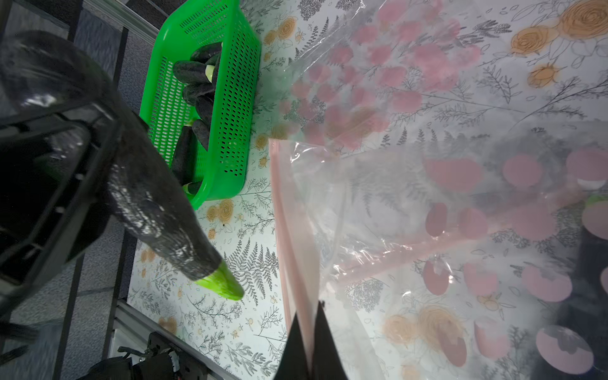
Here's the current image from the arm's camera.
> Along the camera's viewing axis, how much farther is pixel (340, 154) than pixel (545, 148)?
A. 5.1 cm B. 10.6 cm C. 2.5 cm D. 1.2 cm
B. 10.6 cm
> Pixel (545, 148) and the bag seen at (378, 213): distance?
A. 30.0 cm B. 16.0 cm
B. 16.0 cm
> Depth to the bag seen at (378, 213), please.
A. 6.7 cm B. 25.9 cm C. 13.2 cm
B. 25.9 cm
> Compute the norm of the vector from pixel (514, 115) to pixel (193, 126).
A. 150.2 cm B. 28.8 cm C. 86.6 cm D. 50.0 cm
D. 50.0 cm
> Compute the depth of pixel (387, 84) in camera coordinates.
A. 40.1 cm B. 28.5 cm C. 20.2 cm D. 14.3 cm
B. 28.5 cm
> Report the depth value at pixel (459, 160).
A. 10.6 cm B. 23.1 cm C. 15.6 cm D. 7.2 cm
B. 23.1 cm
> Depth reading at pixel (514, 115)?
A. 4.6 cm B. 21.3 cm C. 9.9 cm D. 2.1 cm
B. 21.3 cm
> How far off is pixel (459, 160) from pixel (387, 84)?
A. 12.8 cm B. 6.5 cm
A. 12.8 cm
